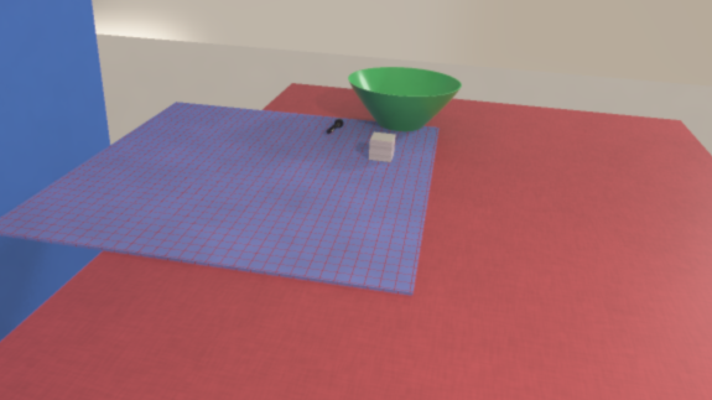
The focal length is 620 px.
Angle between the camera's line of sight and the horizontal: 25°
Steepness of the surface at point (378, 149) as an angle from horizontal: 90°
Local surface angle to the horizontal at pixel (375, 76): 58°
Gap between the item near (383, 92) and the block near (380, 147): 0.050 m
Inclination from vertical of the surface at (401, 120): 39°
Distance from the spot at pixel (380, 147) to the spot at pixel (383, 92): 0.172 m
